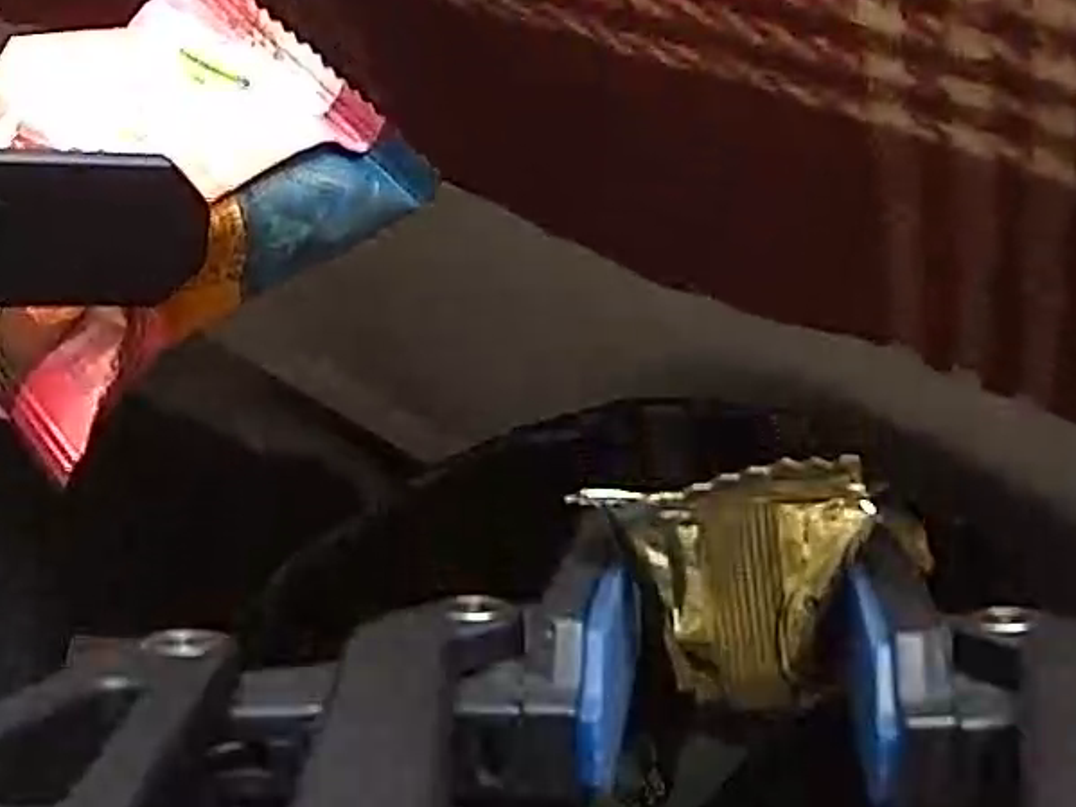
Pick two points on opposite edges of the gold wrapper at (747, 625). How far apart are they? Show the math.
Physical size: about 2.3 cm
Edges: (727, 477), (759, 709)
Size in the image = sqrt((759 - 727)^2 + (709 - 477)^2) = 234 px
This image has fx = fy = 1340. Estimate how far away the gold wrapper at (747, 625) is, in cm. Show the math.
Depth = focal length * physical size / size in the image = 1340 * 2.3 / 234 = 13.2 cm
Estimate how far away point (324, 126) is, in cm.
18.7
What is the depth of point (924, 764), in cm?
9.0
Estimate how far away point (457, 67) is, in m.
0.259
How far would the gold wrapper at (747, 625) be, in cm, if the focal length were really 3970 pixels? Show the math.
Depth = focal length * physical size / size in the image = 3970 * 2.3 / 234 = 39.0 cm
